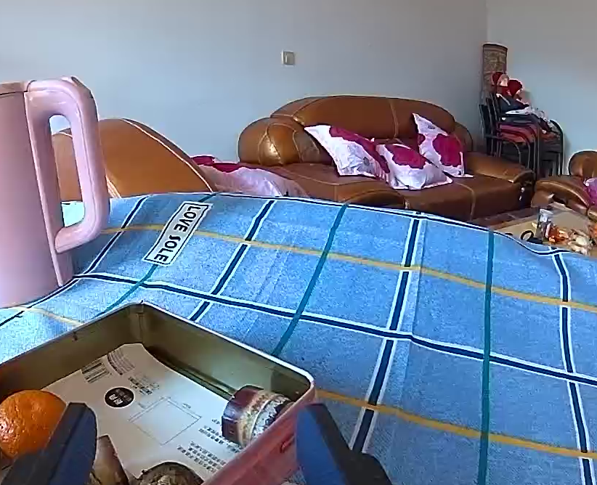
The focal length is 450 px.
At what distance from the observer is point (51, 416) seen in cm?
19.0

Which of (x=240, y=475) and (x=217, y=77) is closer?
(x=240, y=475)

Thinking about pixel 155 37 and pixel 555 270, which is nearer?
pixel 555 270

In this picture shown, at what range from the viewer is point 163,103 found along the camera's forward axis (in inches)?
89.90

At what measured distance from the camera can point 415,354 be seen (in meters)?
0.311

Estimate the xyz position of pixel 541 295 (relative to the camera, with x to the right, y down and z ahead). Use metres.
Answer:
(0.221, 0.038, 0.355)

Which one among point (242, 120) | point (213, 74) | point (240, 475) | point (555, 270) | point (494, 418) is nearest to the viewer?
point (240, 475)

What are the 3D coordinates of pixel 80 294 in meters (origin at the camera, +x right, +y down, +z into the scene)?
(-0.204, 0.047, 0.381)

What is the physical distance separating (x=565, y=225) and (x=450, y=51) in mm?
2407

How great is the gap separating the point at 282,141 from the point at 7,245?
85.19 inches

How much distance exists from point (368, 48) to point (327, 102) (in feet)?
2.346

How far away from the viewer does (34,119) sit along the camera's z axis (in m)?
0.338

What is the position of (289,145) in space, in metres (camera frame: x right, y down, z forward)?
(-0.036, -0.531, 2.418)

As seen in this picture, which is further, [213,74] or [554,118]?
[554,118]

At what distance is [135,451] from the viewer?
214 millimetres

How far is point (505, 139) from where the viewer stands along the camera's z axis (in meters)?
3.532

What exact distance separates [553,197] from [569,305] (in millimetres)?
3044

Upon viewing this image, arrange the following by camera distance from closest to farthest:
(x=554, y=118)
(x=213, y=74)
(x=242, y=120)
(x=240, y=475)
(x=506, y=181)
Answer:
(x=240, y=475)
(x=213, y=74)
(x=242, y=120)
(x=506, y=181)
(x=554, y=118)

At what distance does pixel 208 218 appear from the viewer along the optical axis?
0.461 meters

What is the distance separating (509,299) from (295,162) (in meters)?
2.118

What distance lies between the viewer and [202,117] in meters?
2.446

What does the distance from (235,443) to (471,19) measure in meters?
4.514

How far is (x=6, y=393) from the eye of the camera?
0.692 ft
